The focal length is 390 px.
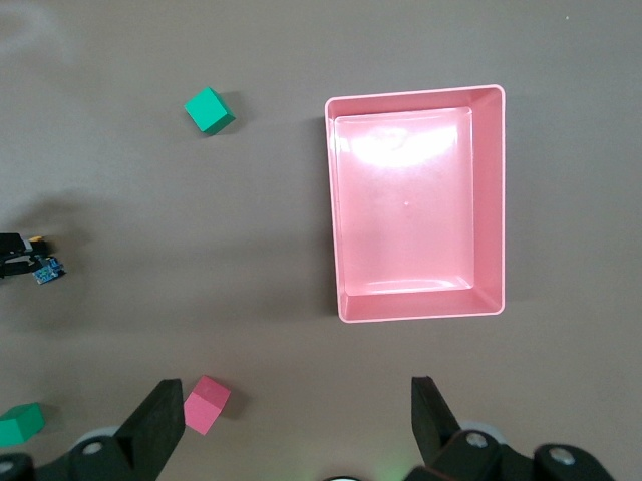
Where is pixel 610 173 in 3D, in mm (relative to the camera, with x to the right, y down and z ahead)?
(459, -109, 615)

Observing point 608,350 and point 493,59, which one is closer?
point 493,59

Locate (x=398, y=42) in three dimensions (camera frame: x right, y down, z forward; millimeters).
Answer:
(117, -310, 598)

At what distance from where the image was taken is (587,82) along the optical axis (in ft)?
1.949

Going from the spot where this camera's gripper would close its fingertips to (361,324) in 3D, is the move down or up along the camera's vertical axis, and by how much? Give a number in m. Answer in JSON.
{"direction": "down", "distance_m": 0.084}

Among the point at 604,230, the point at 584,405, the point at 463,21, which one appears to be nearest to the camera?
the point at 463,21

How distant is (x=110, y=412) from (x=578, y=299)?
87.3 cm

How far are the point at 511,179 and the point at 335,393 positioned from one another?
1.565 ft

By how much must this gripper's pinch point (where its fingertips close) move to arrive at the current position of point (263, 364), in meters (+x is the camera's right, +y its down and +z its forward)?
(-0.098, 0.162, 0.539)

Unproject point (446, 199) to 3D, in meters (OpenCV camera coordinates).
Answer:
(0.202, -0.069, 0.636)

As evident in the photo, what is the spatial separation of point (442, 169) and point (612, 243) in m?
0.307

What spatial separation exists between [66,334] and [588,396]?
95.1cm

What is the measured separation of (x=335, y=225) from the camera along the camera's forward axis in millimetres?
554

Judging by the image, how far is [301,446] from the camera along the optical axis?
727mm

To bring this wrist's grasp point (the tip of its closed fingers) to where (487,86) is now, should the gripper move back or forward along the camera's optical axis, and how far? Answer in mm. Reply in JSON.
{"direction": "forward", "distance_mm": 355}

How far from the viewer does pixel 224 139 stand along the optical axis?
0.637 m

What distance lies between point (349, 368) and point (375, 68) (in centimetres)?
50.8

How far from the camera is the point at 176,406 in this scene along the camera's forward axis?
0.471 ft

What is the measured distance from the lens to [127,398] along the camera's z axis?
2.390ft

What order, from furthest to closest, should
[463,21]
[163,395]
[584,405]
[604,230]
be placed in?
[584,405]
[604,230]
[463,21]
[163,395]

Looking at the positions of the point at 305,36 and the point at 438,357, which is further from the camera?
the point at 438,357

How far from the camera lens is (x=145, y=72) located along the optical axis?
62.5 centimetres

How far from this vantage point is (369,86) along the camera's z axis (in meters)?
0.612

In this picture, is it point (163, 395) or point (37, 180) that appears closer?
point (163, 395)

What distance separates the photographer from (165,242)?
0.672 m

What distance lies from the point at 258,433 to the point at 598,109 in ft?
2.632

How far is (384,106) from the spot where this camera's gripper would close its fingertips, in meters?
0.505
